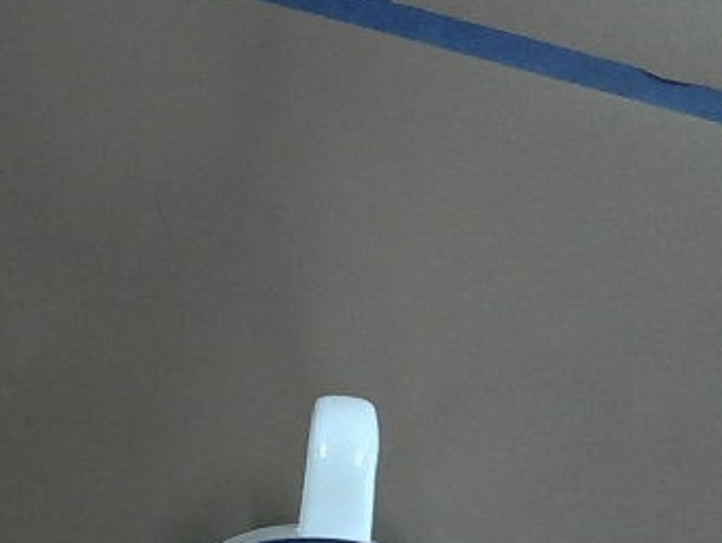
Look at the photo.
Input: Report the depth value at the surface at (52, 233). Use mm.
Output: 286 mm
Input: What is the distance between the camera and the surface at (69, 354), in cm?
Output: 28.1 cm
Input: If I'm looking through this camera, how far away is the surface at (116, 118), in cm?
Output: 29.3 cm
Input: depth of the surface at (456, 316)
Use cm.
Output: 29.1 cm
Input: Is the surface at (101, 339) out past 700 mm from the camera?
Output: nope
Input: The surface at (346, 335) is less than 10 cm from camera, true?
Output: nope
